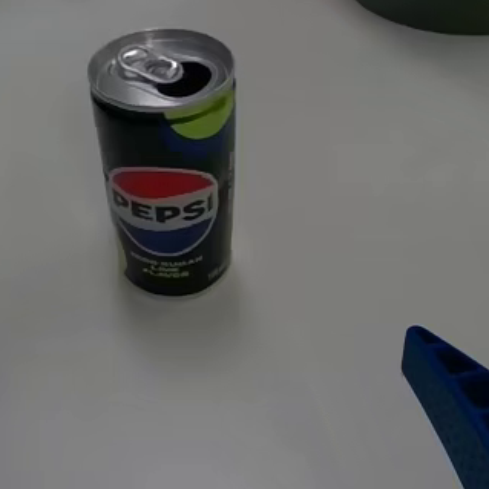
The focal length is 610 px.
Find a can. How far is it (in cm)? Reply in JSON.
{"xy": [163, 161], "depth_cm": 20.7}
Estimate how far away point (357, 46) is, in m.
0.41
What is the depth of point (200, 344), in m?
0.24
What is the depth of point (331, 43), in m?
0.42
